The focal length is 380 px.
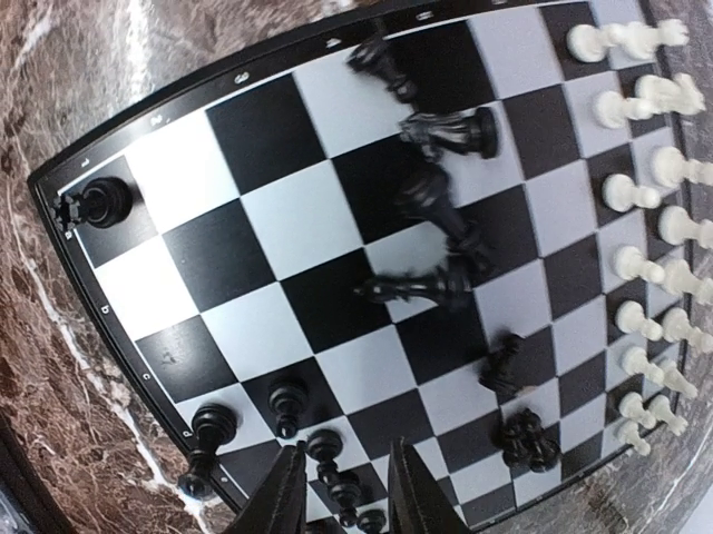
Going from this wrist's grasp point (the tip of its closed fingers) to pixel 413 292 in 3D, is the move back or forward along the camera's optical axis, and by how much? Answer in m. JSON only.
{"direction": "forward", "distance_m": 0.032}

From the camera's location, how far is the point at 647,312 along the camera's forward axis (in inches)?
6.09

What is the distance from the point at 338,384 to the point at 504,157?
0.105 m

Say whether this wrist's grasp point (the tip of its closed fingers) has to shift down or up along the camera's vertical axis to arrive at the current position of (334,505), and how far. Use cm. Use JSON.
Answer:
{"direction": "down", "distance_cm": 6.7}

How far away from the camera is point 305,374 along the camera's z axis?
141 millimetres

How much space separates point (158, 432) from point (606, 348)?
22.7 cm

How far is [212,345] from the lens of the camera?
134 millimetres

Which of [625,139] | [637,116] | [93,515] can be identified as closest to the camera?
[637,116]

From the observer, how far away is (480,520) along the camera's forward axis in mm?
186

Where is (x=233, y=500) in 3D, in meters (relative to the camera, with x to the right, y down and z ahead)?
(-0.056, 0.115, 0.160)

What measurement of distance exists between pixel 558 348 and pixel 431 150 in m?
0.108

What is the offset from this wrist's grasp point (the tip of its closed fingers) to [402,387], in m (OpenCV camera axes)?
(0.022, -0.004, 0.054)

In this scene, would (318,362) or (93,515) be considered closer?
(318,362)

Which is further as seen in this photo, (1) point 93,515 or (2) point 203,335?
(1) point 93,515

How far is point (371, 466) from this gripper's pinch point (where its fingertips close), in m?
0.078

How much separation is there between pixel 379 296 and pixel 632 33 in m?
0.155

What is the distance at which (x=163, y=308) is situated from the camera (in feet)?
0.420

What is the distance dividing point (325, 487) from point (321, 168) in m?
0.143

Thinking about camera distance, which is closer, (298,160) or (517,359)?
(298,160)

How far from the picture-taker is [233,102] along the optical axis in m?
0.111

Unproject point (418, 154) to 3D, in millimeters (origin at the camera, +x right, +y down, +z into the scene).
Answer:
(24, -38, 121)

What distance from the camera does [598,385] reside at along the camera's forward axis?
0.539ft

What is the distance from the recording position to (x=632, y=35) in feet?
0.357

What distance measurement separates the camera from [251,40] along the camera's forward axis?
12.0 cm

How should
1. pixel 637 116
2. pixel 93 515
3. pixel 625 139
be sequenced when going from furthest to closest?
pixel 93 515 > pixel 625 139 > pixel 637 116

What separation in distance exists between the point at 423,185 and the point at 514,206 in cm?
4.4

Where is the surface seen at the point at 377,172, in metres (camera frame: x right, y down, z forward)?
(0.010, -0.031, 0.123)
